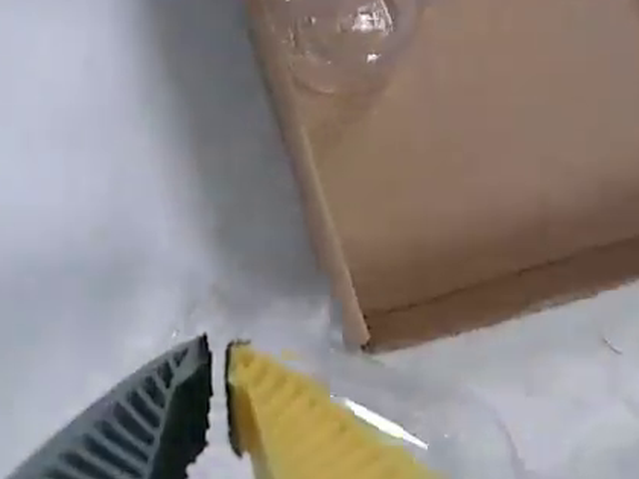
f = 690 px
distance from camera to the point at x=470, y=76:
23.0 cm.
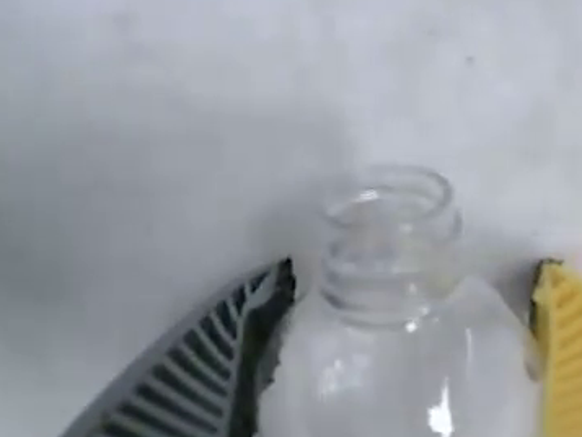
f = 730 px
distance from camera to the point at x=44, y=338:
13.8 cm.
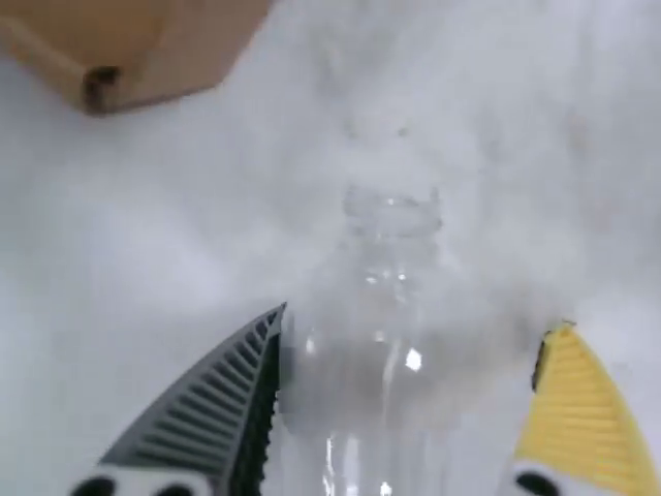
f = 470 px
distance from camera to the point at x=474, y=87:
10.9 cm.
